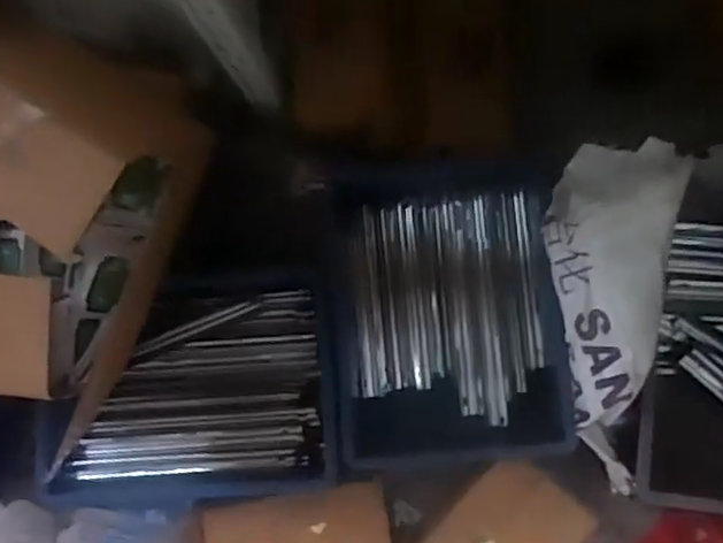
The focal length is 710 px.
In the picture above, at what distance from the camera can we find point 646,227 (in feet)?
2.661

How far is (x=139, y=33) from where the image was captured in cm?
101.1

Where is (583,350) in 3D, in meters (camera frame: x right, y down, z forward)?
(0.265, 0.094, 0.835)

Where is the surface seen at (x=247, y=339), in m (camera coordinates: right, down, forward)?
(-0.165, 0.100, 1.033)

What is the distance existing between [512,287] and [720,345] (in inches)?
11.94

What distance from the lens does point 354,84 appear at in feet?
3.355

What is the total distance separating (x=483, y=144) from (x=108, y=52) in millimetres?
565

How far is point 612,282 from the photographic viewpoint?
0.823 metres

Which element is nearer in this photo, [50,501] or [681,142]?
[50,501]

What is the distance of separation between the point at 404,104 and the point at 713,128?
516 millimetres

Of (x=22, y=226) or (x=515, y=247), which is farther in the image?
(x=515, y=247)

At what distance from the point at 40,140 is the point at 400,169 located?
487mm

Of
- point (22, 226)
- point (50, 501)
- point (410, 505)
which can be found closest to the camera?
point (22, 226)

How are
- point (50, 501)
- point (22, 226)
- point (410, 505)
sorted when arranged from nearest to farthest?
1. point (22, 226)
2. point (50, 501)
3. point (410, 505)

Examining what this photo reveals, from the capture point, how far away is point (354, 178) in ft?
3.429

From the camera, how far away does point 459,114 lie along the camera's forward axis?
106.2 centimetres

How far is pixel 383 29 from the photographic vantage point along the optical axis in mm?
1010

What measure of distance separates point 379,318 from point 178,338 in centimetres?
29.0

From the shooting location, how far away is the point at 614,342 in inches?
32.49

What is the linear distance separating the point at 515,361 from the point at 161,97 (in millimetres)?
631

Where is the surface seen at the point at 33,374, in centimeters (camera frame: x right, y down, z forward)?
(-36.4, 11.5, 79.6)

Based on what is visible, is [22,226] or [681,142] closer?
[22,226]

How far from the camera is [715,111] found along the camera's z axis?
44.16 inches
